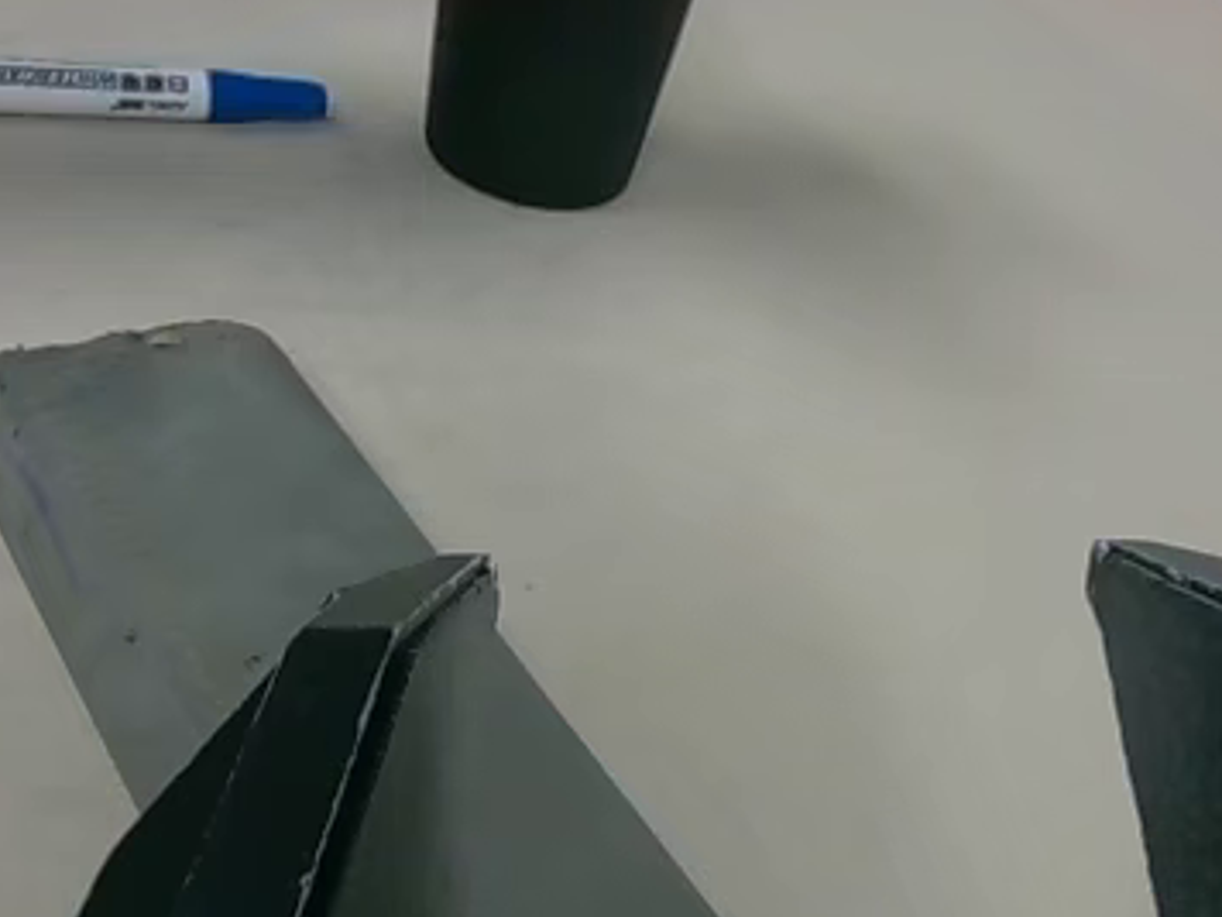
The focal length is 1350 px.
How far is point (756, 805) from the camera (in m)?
0.21
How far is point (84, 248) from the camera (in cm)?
28.7
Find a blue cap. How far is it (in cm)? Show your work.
Location: (238, 94)
Edges: (211, 96), (327, 96)
Span in pixels = 327 − 211 = 116 px
Real span ≈ 3.0 cm
Distance from the camera = focal length × real span ÷ span in pixels = 1350 × 3.0 ÷ 116 = 34.9 cm
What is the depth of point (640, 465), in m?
0.28
